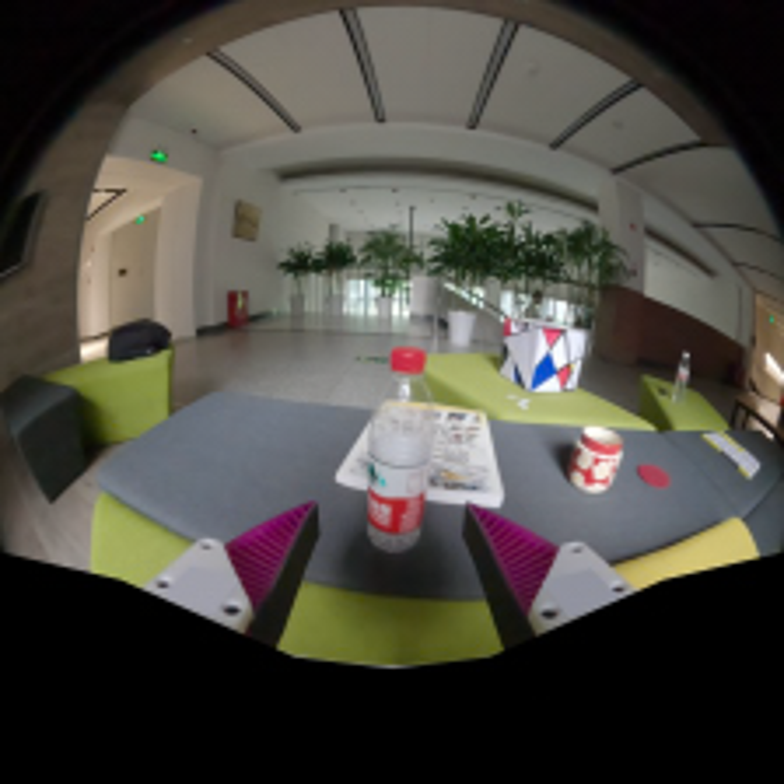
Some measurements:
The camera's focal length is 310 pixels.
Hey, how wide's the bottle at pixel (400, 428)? approximately 5.6 centimeters
